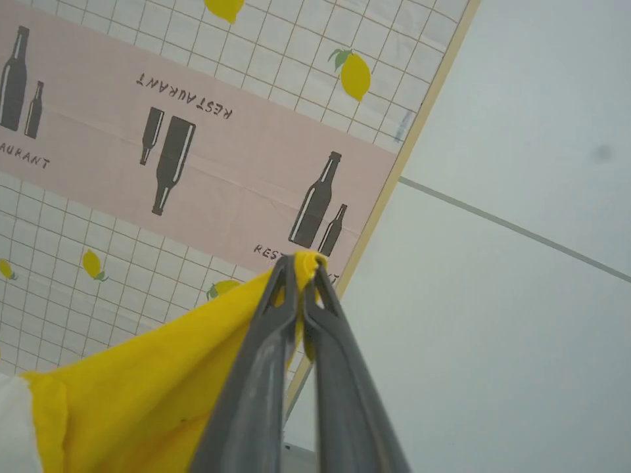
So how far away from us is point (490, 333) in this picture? 857 mm
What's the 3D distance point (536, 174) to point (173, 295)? 832 mm
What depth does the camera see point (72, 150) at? 547 mm
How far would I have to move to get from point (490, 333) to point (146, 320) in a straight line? 821 mm
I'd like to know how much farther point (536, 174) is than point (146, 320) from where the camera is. 134 mm
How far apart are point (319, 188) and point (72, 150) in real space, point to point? 456 mm
